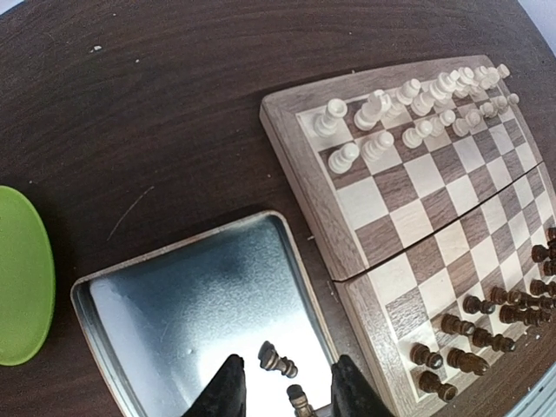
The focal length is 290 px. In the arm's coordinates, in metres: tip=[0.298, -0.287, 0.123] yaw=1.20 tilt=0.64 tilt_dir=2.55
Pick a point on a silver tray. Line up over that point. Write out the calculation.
Silver tray: pixel (156, 321)
Going straight down, the gripper lands at: (263, 320)
Offset right in the image ≈ -0.079 m
Offset up in the image ≈ -0.005 m
Image right, in the arm's axes = (cos(yaw), sin(yaw)) = (cos(1.20), sin(1.20)) = (0.362, 0.932)
Image up, in the arm's axes = (-sin(yaw), cos(yaw)) = (-0.932, 0.362)
Move = offset right × image right + offset up × image up = -0.079 × (0.362, 0.932) + (-0.005) × (-0.932, 0.362) = (-0.024, -0.075) m
New position = tip + move = (0.298, -0.287) + (-0.024, -0.075) = (0.274, -0.362) m
Distance to move = √((-0.024)² + (-0.075)²) = 0.079 m
Lined up already (within 0.02 m)? 0.079 ≥ 0.02, so no
